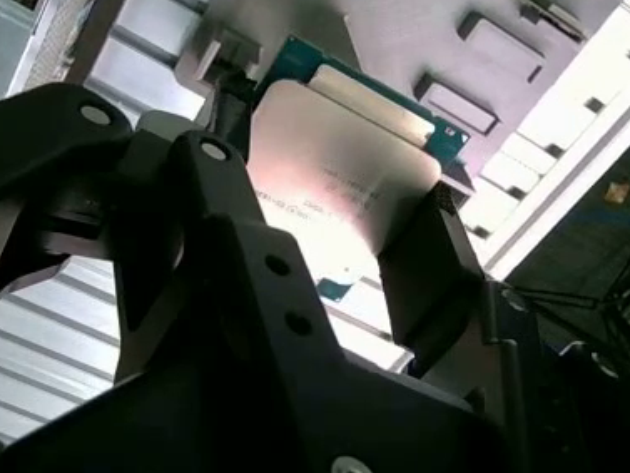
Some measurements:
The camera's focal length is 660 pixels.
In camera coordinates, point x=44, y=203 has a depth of 3.9 in.
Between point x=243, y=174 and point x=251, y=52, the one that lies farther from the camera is point x=251, y=52.
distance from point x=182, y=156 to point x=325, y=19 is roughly 12.6 in
